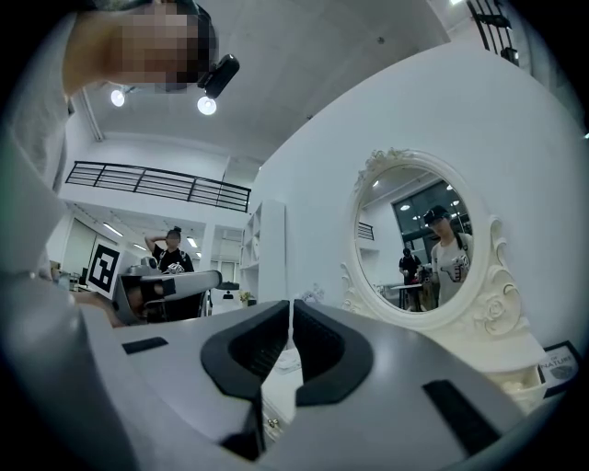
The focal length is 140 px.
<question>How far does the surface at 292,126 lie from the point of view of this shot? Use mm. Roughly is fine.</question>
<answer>Approximately 3768 millimeters</answer>
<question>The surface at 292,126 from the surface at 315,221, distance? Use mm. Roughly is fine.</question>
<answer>Approximately 4341 millimeters</answer>
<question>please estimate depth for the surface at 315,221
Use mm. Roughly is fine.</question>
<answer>Approximately 935 millimeters</answer>
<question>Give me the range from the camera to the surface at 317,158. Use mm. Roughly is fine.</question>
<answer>Approximately 1023 millimeters</answer>
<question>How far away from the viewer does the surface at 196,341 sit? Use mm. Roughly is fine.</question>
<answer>Approximately 44 millimeters</answer>
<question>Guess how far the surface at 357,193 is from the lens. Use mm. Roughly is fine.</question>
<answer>Approximately 614 millimeters</answer>
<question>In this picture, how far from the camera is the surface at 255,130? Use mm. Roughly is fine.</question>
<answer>Approximately 3716 millimeters</answer>
